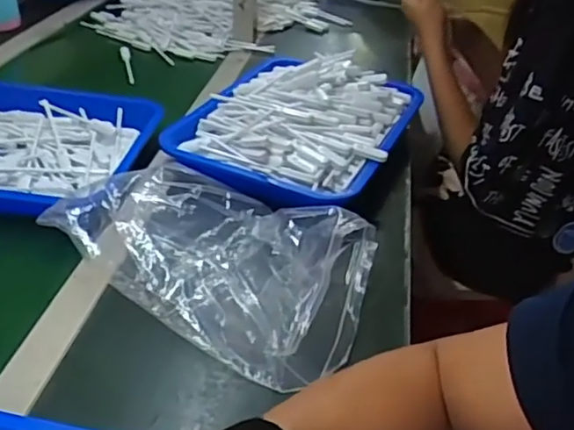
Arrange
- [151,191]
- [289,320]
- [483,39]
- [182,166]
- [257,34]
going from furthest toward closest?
[257,34]
[483,39]
[182,166]
[151,191]
[289,320]

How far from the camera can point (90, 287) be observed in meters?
0.580

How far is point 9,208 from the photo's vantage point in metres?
0.663

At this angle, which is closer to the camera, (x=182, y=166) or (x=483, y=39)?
(x=182, y=166)

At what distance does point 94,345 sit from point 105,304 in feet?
0.170

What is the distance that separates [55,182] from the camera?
713 mm

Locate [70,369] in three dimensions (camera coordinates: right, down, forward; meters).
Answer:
(-0.179, 0.127, 0.495)

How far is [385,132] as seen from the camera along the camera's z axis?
80.2 centimetres

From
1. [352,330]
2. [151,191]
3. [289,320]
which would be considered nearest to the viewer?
[289,320]

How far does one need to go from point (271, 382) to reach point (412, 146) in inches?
28.32

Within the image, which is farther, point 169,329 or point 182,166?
point 182,166

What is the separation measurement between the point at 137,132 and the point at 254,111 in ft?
0.550

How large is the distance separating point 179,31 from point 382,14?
57.0 centimetres

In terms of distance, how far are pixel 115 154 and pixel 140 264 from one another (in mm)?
268

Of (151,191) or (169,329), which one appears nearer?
(169,329)

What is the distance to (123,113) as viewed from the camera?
822mm

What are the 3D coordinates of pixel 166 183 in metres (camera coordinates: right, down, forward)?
(-0.131, -0.034, 0.653)

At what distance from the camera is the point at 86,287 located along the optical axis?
58.1cm

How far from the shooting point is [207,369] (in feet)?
1.694

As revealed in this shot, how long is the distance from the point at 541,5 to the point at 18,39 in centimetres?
92.5

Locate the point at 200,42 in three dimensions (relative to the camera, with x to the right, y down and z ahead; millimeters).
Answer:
(-164, -329, 1140)

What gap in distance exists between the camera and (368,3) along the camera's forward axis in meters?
1.489

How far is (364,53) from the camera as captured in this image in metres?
1.193
